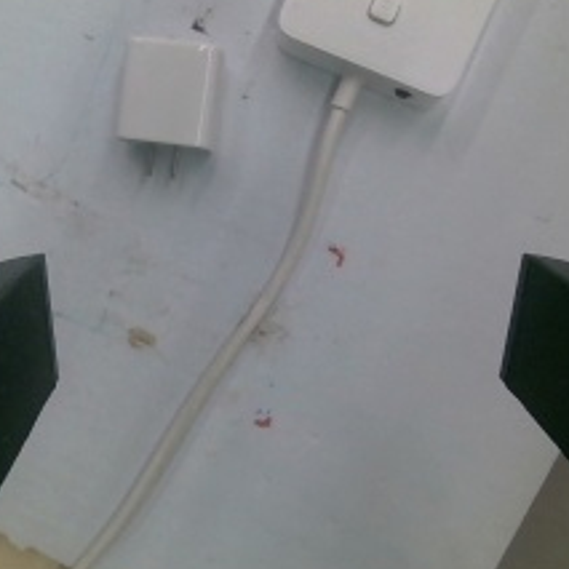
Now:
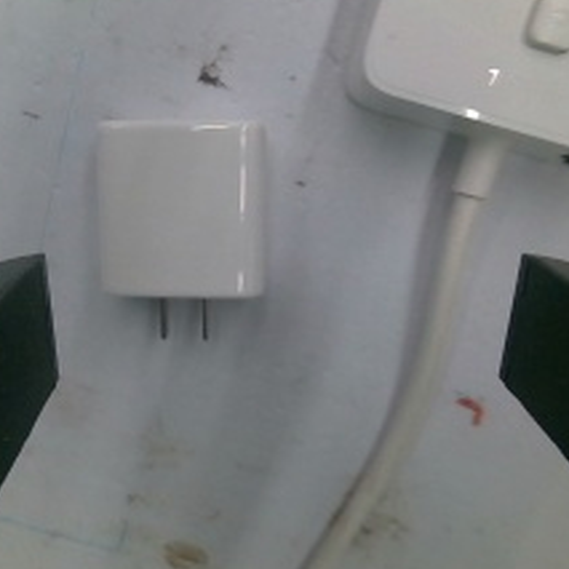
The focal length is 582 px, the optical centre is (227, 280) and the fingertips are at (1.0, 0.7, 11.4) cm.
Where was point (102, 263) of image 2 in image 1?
[119, 118]
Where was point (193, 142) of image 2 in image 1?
[180, 55]
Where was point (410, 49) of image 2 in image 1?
[305, 13]
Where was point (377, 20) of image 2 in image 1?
out of view
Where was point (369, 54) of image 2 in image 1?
[282, 14]
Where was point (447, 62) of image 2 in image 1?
[326, 24]
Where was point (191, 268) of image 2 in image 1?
[170, 126]
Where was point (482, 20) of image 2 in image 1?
[346, 2]
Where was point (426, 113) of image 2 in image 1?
[315, 55]
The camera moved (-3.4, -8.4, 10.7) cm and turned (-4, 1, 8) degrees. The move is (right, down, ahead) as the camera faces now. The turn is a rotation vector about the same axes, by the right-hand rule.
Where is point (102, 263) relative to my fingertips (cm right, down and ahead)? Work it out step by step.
Same point in image 1: (119, 118)
Lens distortion: small
With the camera's turn undone = (119, 118) rotated by (4, -1, -8) degrees = (81, 91)
Disparity in y = 91 - 263 = -172 px
Pixels from centre = 91 - 280 = -189 px
Depth = (focal length * move down - pixels from centre * move ahead) / disparity = (582 * (-8.4) - (-189) * 10.7) / (-172) = (-4888.8 - (-2022.3)) / (-172) = -2866.5 / (-172) = 16.7 cm
Right of the camera = (x - centre x) * depth / focal length = (102 - 227) * 16.7 / 582 = -3.6 cm
Down from the camera = (y - centre y) * depth / focal length = (263 - 280) * 16.7 / 582 = -0.5 cm
From the fingertips = (right, down, depth) - fingertips = (-3.6, -0.5, 16.7) - (1.0, 0.7, 11.4) = (-4.6, -1.2, 5.3) cm
Would closing now pinch that exact spot? no
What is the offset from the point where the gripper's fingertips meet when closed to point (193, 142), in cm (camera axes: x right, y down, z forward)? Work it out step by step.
Same point in image 1: (180, 55)
Lens distortion: small
With the camera's turn undone = (180, 55) rotated by (4, -1, -8) degrees = (133, 16)
Disparity in y = 16 - 142 = -126 px
Pixels from centre = 16 - 280 = -264 px
Depth = (focal length * move down - pixels from centre * move ahead) / disparity = (582 * (-8.4) - (-264) * 10.7) / (-126) = (-4888.8 - (-2824.8)) / (-126) = -2064 / (-126) = 16.4 cm
Right of the camera = (x - centre x) * depth / focal length = (193 - 227) * 16.4 / 582 = -1.0 cm
Down from the camera = (y - centre y) * depth / focal length = (142 - 280) * 16.4 / 582 = -3.9 cm
From the fingertips = (right, down, depth) - fingertips = (-1.0, -3.9, 16.4) - (1.0, 0.7, 11.4) = (-2.0, -4.6, 5.0) cm
Would closing now pinch that exact spot? no
